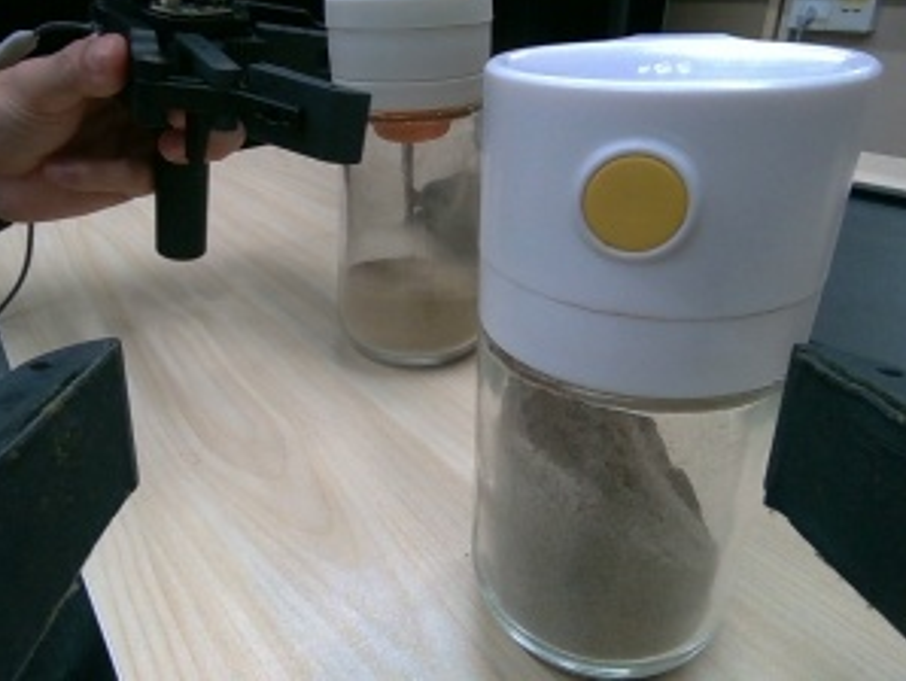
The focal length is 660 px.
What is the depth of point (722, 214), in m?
0.10
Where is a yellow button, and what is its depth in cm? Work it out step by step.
Pixel: (633, 193)
Opposite edges: (585, 203), (688, 203)
Size in the image = 688 - 585 = 103 px
Physical size: about 1.5 cm
Depth = focal length * physical size / size in the image = 660 * 1.5 / 103 = 9.6 cm
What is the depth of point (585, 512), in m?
0.13
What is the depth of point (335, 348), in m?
0.29
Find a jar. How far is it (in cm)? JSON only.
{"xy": [405, 28], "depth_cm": 22.1}
